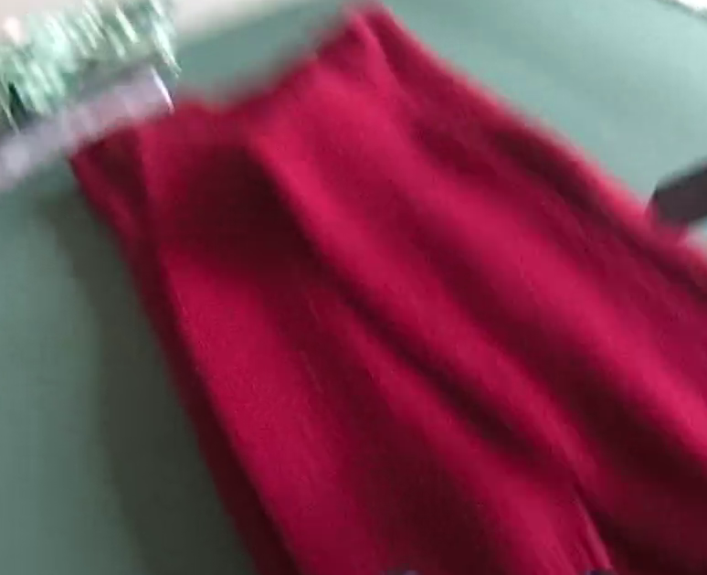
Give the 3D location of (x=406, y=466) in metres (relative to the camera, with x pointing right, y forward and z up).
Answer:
(0.019, 0.249, -0.066)

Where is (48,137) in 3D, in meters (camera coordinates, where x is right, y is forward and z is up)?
(-0.266, 0.541, 0.137)

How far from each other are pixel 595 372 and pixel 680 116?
26.8cm

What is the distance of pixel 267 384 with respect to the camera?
11.64 inches

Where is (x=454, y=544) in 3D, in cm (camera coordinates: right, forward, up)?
(3.3, 22.1, -8.8)

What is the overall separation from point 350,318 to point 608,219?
13.7cm

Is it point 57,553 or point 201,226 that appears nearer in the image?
point 57,553

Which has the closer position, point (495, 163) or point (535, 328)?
point (535, 328)

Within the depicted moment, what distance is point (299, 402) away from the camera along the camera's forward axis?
11.24 inches

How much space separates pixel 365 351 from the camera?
0.954 feet

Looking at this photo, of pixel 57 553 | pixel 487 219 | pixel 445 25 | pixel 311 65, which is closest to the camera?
pixel 57 553

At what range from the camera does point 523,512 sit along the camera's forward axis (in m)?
0.22

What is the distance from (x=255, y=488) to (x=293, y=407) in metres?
0.04

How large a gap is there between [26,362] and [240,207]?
0.15 m

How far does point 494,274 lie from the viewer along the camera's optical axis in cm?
30.6

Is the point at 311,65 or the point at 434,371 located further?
the point at 311,65

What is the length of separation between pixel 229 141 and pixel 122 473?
8.59 inches

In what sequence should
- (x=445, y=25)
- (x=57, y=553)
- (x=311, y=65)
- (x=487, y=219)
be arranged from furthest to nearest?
(x=445, y=25) > (x=311, y=65) > (x=487, y=219) > (x=57, y=553)

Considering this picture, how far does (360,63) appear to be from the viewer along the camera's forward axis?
1.522 feet

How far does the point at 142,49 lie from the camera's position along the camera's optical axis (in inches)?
21.38

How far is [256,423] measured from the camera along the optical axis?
281 millimetres

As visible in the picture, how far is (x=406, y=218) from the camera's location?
1.139ft

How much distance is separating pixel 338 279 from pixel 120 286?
150mm
